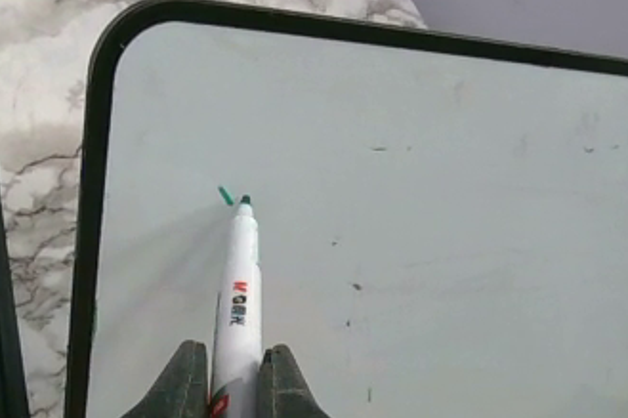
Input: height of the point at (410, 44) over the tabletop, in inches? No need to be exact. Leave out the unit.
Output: 7
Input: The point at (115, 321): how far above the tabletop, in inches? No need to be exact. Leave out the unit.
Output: 4
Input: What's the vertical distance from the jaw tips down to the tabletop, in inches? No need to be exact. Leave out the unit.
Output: 6
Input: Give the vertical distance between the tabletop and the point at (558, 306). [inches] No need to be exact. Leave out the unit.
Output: 5
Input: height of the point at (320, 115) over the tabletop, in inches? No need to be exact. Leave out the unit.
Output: 6
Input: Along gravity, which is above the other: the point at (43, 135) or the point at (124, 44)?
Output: point at (124, 44)
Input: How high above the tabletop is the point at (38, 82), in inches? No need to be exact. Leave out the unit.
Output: 0
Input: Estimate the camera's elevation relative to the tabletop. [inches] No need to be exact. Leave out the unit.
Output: 10
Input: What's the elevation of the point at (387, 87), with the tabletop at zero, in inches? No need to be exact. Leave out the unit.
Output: 7
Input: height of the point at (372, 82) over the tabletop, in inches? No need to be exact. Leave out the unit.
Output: 7
